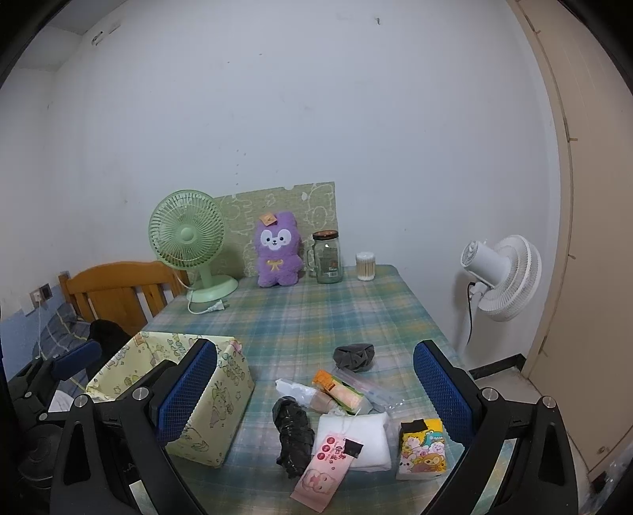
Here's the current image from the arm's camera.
I wonder if the yellow cartoon tissue pack near (421, 445) is further away from the camera than the yellow cartoon-print box near (222, 400).
(A) No
(B) Yes
A
What depth would a depth sensor at the camera report for the pink tagged packet near (323, 473)?
(A) 27.0 cm
(B) 18.7 cm
B
Distance of the dark grey scrunched cloth near (353, 356) from camera < 20 cm?
(A) No
(B) Yes
A
Which of these is closer to the viewer: the white floor fan near (503, 273) or the black crumpled bag near (292, 429)?
(A) the white floor fan
(B) the black crumpled bag
B
